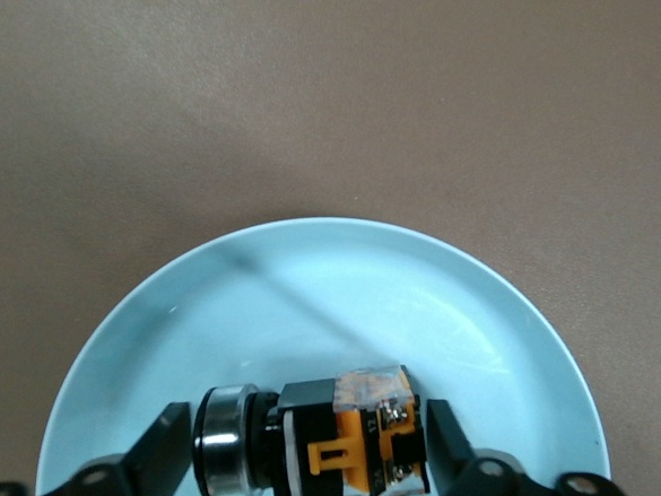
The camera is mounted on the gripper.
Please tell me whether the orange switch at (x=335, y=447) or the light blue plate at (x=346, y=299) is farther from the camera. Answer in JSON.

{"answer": "light blue plate"}

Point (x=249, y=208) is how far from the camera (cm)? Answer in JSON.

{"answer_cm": 15.7}

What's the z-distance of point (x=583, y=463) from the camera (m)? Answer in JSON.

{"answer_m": 0.145}

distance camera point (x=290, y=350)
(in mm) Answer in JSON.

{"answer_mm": 157}

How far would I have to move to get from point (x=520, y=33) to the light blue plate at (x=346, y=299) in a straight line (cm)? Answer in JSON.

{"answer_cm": 11.4}

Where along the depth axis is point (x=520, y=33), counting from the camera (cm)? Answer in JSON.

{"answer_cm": 15.5}

